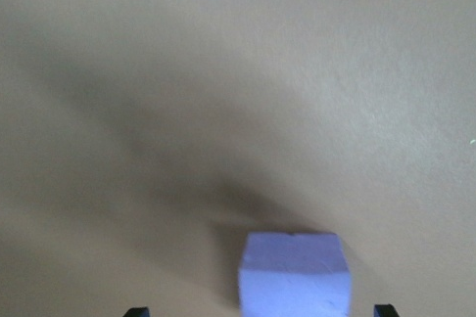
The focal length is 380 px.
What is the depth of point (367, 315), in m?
0.265
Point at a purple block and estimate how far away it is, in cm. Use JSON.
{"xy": [293, 276], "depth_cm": 19.9}
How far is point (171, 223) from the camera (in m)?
0.251
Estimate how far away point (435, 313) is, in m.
0.265
